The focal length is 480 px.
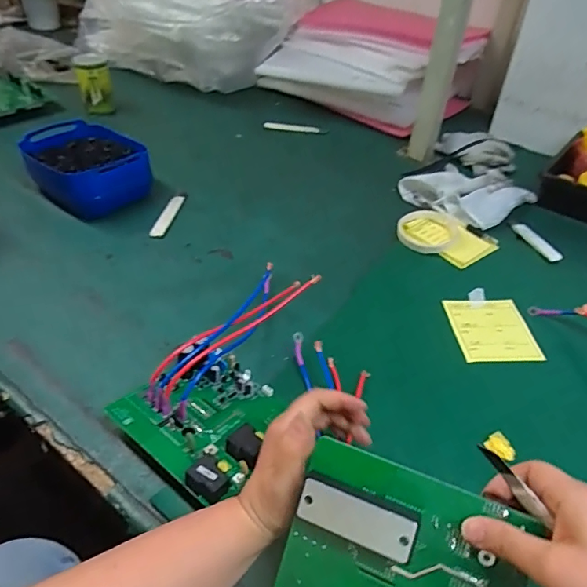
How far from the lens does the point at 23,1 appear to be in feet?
5.112

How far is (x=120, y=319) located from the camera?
610 mm

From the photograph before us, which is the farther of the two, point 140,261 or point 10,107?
point 10,107

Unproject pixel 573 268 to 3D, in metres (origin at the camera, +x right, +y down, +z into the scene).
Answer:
(0.410, -0.036, 0.699)

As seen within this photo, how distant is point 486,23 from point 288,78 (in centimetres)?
44.5

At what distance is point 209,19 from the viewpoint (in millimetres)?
1000

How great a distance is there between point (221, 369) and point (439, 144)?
698 millimetres

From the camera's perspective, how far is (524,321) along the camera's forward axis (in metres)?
0.615

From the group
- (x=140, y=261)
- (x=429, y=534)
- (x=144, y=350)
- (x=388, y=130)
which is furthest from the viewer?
(x=388, y=130)

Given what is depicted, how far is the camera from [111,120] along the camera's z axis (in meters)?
1.089

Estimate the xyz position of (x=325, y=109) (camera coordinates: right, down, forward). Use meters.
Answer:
(0.073, -0.424, 1.098)

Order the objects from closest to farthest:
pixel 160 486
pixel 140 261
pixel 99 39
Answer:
pixel 160 486, pixel 140 261, pixel 99 39

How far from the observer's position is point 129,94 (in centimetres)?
123.7

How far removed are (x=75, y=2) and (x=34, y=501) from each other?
4.955ft

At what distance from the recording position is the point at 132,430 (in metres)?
0.454

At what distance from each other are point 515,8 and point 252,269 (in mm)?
878

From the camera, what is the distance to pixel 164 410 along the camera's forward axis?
18.33 inches

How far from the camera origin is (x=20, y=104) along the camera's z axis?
105.1 centimetres

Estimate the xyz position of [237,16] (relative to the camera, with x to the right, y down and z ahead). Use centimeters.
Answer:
(-11.8, -58.1, 100.1)

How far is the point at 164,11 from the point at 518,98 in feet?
2.620

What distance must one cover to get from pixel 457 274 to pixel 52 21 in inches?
67.05

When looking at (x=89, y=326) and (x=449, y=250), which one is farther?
(x=449, y=250)

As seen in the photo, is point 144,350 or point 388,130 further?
point 388,130
